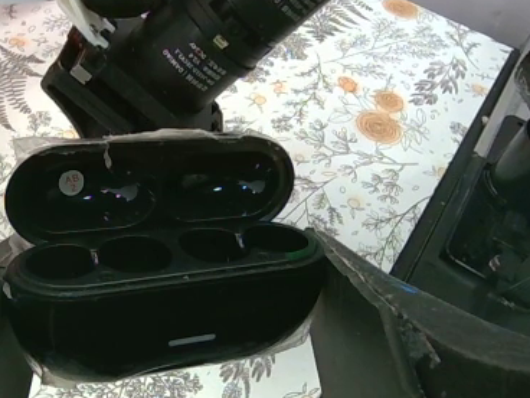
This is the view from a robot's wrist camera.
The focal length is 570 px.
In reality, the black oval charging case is 6.2 cm wide.
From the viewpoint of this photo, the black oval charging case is 11.3 cm away.
